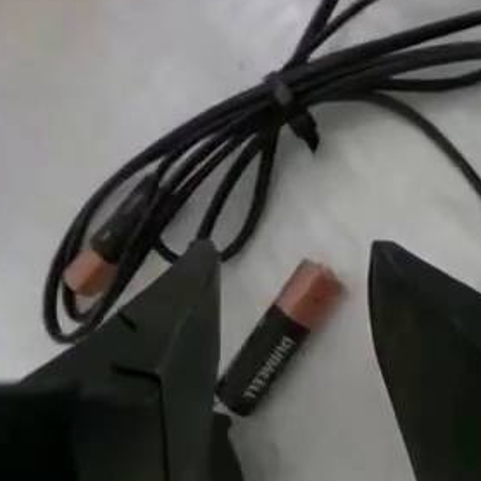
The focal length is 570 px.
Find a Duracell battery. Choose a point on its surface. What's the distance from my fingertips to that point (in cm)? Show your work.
Where the fingertips would meet: at (309, 269), depth ~ 10.9 cm
Duracell battery: at (276, 347), depth ~ 16.8 cm
Ahead = object depth - fingertip depth = 16.8 - 10.9 = 5.9 cm
Right of the fingertips ~ -0.4 cm
Down from the fingertips ~ 3.3 cm
Total distance = sqrt(ahead**2 + right**2 + down**2) = sqrt(5.9**2 + (-0.4)**2 + 3.3**2) = 6.8 cm
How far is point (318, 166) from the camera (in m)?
0.190
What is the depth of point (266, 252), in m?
0.190
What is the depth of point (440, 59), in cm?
17.0
